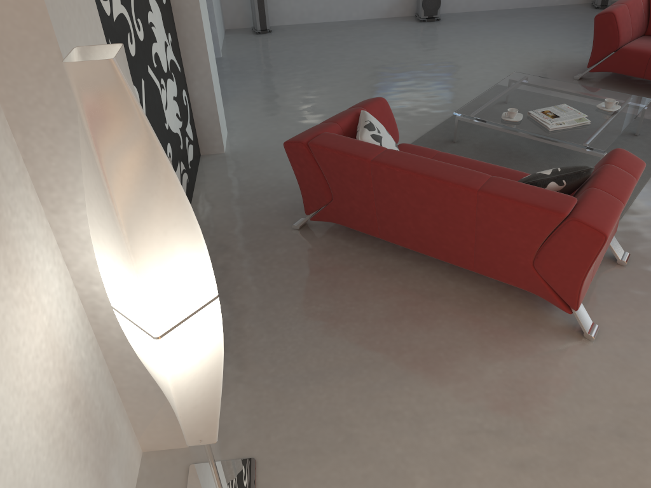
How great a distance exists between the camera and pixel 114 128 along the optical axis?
1.27m

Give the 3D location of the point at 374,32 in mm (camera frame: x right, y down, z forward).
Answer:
(627, -2731, 7263)

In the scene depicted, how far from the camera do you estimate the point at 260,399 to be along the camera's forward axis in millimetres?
2652

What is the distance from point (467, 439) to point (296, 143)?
5.88 ft

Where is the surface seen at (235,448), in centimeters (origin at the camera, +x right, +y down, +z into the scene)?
(-39, 89, 245)

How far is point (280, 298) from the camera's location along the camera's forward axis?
322 cm

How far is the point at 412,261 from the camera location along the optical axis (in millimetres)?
3434

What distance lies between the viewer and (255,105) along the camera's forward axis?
18.1ft

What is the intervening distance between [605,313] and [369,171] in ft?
4.81

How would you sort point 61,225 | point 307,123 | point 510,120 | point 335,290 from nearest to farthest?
point 61,225
point 335,290
point 510,120
point 307,123

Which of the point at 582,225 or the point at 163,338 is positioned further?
the point at 582,225

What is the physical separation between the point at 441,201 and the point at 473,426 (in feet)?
3.56

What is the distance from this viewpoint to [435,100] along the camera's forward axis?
540 cm

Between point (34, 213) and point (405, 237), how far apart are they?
2.04 m

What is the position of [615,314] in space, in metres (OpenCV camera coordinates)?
(1.54, 0.38, 2.99)

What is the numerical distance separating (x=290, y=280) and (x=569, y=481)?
177cm

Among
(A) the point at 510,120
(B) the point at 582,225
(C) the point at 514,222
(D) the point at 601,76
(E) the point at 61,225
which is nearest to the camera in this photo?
(E) the point at 61,225

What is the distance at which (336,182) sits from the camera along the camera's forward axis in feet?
10.6

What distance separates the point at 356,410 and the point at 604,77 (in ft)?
15.6

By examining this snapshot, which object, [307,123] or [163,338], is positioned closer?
[163,338]

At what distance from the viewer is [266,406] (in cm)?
262

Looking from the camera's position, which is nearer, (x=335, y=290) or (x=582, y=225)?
(x=582, y=225)

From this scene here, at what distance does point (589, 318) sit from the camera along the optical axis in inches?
114
